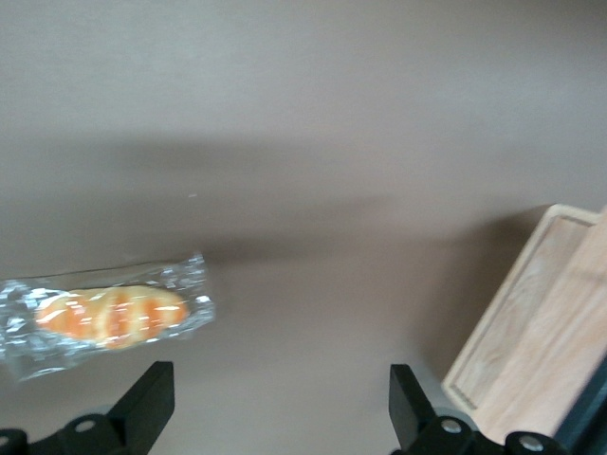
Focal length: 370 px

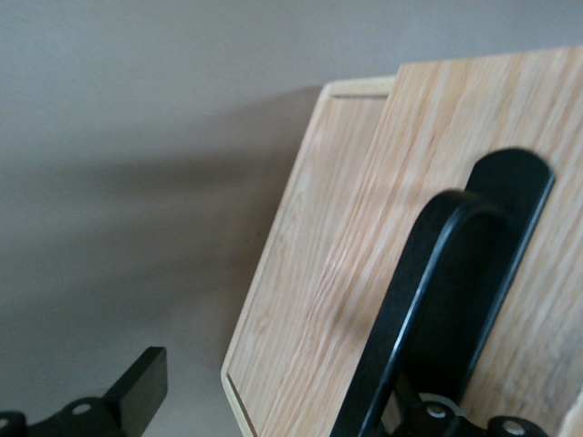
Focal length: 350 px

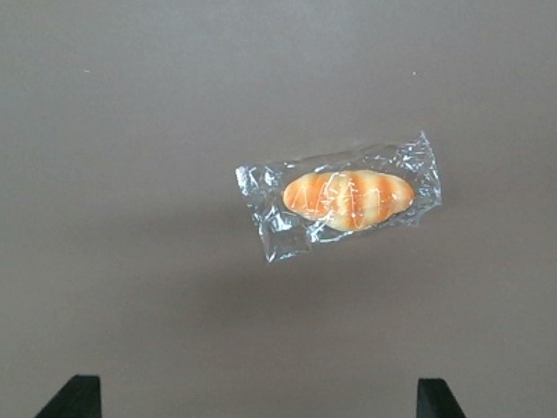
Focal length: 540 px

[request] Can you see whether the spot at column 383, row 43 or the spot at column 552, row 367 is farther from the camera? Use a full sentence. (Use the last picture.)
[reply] For the spot at column 383, row 43 versus the spot at column 552, row 367, the deeper object is the spot at column 552, row 367.
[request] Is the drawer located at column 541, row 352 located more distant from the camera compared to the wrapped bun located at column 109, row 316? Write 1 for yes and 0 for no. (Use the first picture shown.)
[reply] 1
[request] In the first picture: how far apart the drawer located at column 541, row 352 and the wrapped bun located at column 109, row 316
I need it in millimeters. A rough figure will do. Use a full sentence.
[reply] The real-world distance between the drawer located at column 541, row 352 and the wrapped bun located at column 109, row 316 is approximately 537 mm.
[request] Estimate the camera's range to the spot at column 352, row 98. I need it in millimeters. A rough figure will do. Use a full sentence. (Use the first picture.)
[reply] The camera sees the spot at column 352, row 98 at a depth of 402 mm.
